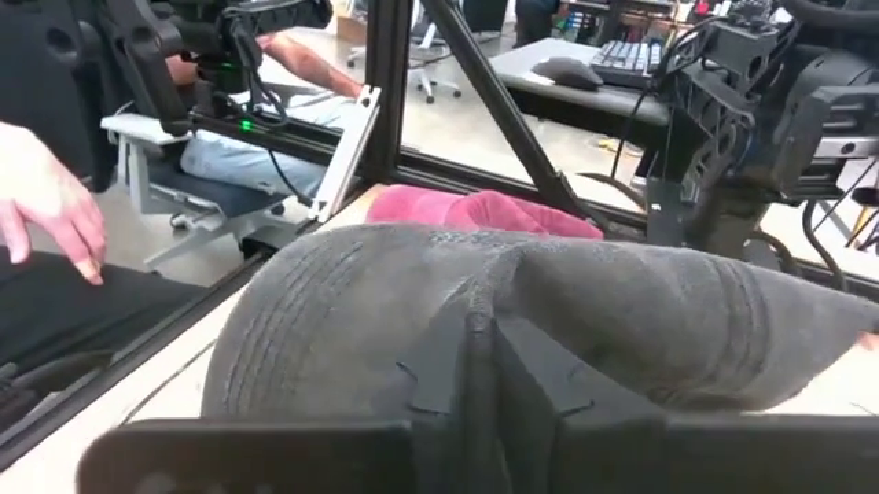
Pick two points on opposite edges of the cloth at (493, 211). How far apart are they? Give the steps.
True span ~ 18.7 cm
Opposite edges: (372, 203), (575, 217)
Span in the image = sqrt((575 - 372)**2 + (217 - 203)**2) = 203 px
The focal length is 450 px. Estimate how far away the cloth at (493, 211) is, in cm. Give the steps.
Distance = focal length * true span / span in the image = 450 * 18.7 / 203 = 41.5 cm
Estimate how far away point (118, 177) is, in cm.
144.8
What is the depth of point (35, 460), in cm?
22.5
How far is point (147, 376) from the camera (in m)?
0.274
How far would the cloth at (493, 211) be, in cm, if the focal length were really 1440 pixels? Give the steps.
Distance = focal length * true span / span in the image = 1440 * 18.7 / 203 = 132.7 cm
